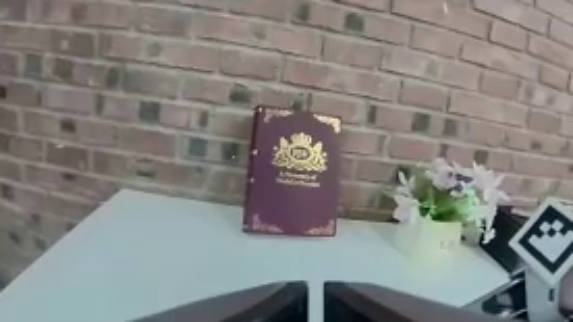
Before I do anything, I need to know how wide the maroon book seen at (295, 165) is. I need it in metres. About 0.158 metres, judging by the image.
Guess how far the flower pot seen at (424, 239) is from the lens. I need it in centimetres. Looks like 51.2 centimetres.
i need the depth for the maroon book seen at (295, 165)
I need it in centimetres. It's 54.2 centimetres away.
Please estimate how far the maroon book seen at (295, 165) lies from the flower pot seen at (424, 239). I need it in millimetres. The distance is about 263 millimetres.
